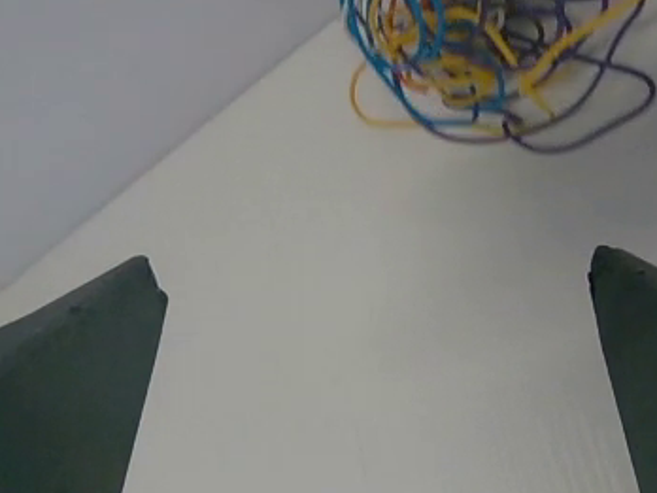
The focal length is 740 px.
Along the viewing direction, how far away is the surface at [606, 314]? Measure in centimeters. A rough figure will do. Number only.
14

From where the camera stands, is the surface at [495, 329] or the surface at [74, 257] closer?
surface at [495, 329]

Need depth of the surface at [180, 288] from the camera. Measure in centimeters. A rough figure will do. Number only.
40

